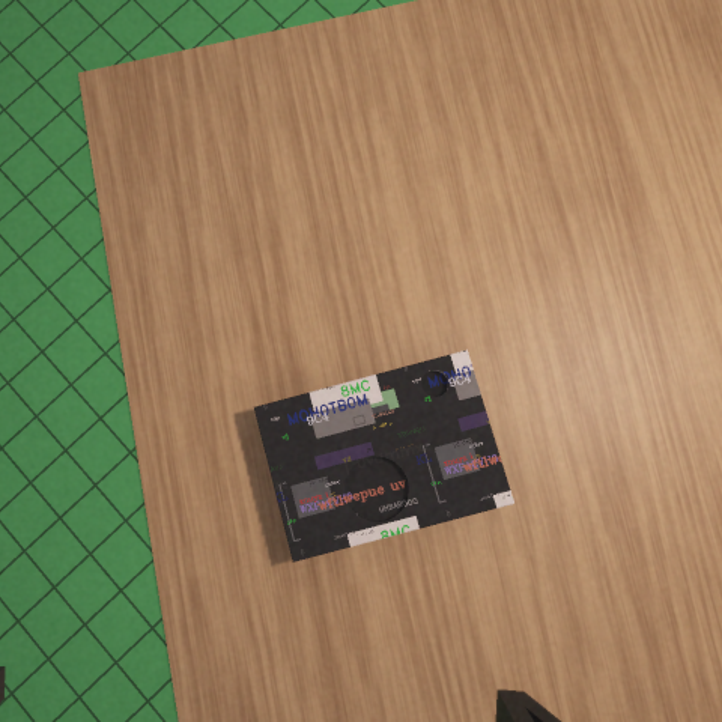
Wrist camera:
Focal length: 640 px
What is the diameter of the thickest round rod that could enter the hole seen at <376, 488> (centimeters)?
~3 centimetres.
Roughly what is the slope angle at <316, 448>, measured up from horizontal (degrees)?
~0°.
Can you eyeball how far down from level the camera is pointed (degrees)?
~82°.
